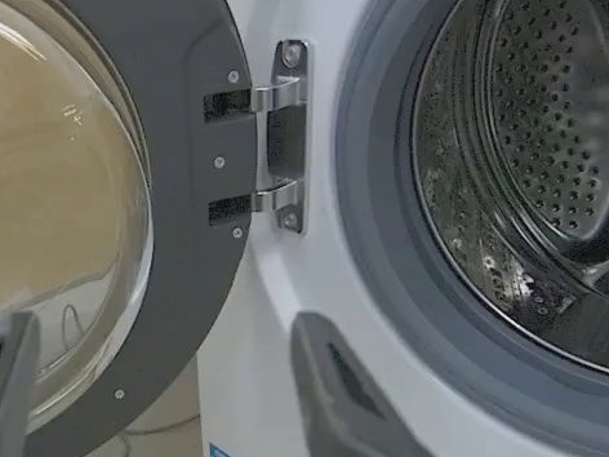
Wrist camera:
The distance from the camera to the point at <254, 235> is 52.9 centimetres.
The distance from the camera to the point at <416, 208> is 50.8 centimetres.
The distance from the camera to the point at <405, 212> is 50.0 centimetres.
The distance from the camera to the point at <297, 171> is 48.8 centimetres.
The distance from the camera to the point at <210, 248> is 46.2 centimetres.
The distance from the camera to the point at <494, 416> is 45.5 centimetres.
